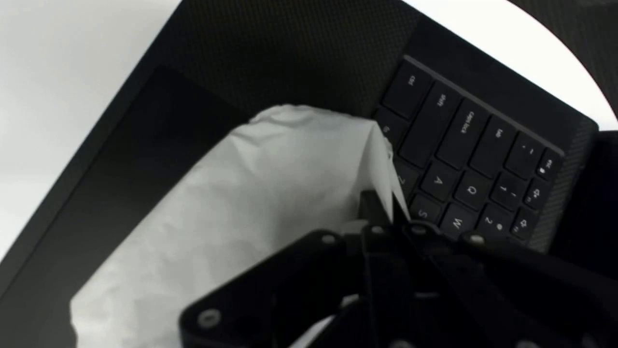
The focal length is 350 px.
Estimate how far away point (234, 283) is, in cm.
9.8
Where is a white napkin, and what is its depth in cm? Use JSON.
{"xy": [242, 193], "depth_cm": 16.3}
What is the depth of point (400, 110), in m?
0.182
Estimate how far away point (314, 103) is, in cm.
17.7
